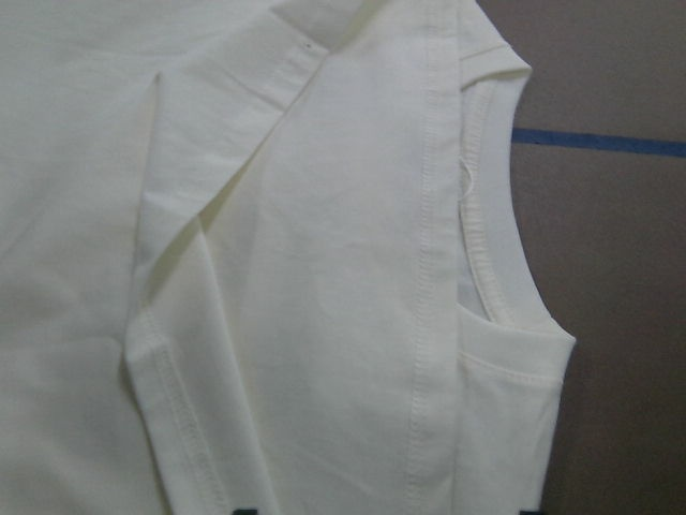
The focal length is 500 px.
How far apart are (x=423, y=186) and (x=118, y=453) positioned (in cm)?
19.7

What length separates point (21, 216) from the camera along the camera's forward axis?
270 mm

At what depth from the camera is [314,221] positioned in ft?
0.858

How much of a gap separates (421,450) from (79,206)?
21.8 cm

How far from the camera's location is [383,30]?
320 mm

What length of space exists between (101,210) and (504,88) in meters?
0.242

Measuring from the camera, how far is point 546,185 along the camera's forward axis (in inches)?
10.66

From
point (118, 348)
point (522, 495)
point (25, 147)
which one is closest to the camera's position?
point (522, 495)

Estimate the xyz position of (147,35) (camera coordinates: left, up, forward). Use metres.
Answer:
(0.129, 0.144, 0.323)

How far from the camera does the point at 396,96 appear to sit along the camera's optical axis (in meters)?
0.297

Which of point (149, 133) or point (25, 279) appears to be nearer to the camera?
point (25, 279)

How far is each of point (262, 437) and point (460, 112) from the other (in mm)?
208

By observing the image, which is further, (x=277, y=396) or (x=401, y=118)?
(x=401, y=118)

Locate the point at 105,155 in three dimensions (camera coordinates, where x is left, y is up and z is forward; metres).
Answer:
(0.137, 0.058, 0.285)

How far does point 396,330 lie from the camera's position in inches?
9.23

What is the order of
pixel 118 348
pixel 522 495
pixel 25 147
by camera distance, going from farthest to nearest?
pixel 25 147 → pixel 118 348 → pixel 522 495

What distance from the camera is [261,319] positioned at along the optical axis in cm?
23.8

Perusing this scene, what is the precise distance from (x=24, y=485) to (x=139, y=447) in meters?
0.052

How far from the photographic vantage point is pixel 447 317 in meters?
0.238

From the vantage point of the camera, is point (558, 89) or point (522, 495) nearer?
point (522, 495)

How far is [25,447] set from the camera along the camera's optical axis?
0.724 feet

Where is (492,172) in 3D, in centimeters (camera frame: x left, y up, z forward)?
(-8.2, 4.6, 27.4)

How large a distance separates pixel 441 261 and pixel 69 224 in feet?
0.651
